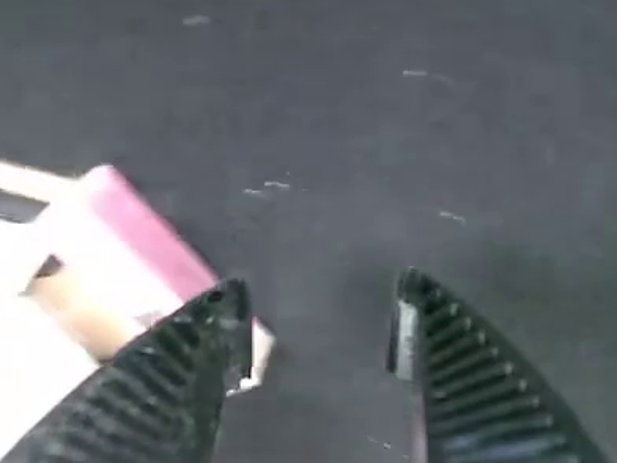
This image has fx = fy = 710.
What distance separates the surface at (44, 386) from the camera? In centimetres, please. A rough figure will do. Roughly 16 centimetres.
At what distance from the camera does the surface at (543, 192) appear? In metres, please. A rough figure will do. Roughly 0.15 metres.
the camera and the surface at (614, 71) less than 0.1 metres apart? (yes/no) No.
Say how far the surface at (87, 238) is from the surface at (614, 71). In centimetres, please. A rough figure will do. Roughly 11 centimetres.
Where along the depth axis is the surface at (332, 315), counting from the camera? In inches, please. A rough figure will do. Roughly 7 inches.
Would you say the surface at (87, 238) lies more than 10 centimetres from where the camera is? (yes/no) Yes.
